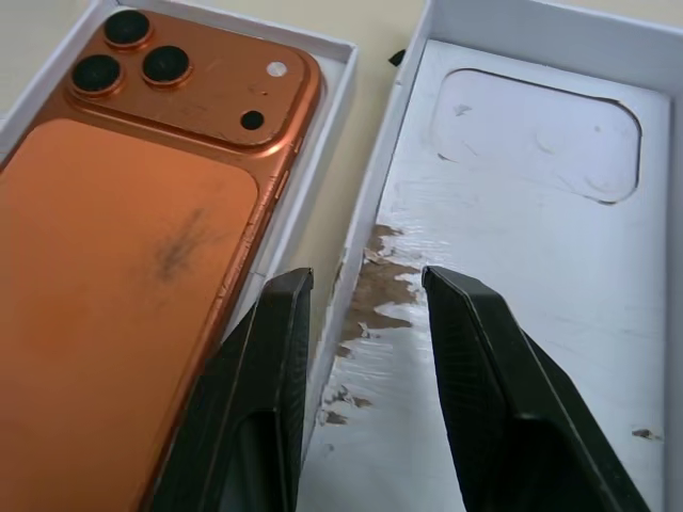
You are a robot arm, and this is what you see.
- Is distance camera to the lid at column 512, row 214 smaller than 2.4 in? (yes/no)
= No.
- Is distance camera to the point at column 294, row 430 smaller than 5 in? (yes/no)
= Yes.
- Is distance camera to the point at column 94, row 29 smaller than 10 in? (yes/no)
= Yes.
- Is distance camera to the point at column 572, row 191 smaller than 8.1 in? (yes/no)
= Yes.
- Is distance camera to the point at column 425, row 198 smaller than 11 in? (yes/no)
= Yes.
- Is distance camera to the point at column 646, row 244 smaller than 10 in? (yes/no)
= Yes.
